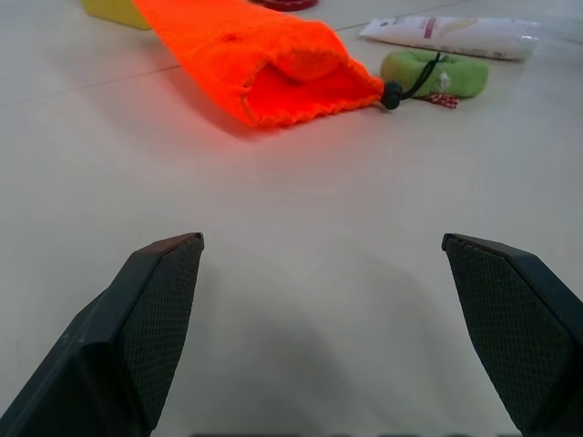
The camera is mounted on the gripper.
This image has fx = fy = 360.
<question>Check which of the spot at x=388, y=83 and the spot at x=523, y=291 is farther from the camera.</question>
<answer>the spot at x=388, y=83</answer>
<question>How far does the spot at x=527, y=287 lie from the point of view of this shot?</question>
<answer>6.7 cm</answer>
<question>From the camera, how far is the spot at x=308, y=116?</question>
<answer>22.0 cm</answer>
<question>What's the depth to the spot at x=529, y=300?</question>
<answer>6.6 cm</answer>
